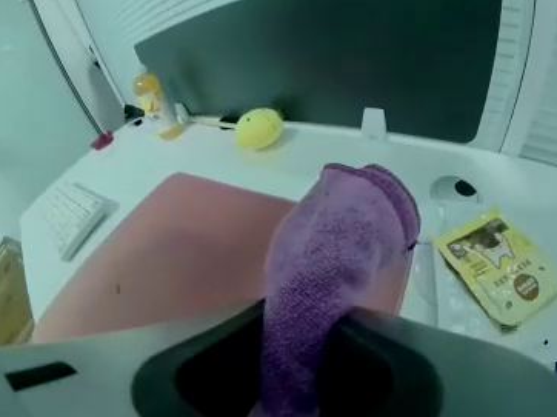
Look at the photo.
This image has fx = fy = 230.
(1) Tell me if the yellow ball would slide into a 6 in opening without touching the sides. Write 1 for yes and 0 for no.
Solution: 1
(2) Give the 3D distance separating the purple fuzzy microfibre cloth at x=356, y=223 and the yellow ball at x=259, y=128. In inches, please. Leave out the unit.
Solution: 13.0
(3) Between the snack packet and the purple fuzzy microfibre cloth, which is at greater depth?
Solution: snack packet
